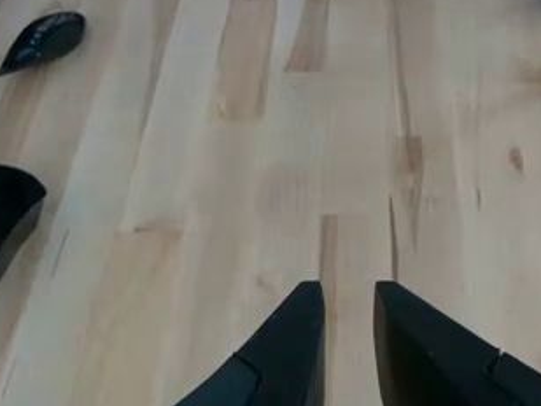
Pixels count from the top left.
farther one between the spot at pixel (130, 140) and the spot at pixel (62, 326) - the spot at pixel (130, 140)
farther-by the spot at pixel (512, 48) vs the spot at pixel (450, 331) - 34.2 cm
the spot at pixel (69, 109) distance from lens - 44.4 cm
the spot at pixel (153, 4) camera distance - 50.8 cm
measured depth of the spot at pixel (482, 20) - 44.5 cm
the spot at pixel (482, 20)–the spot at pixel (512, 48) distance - 3.8 cm
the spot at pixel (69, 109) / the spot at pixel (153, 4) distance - 13.0 cm
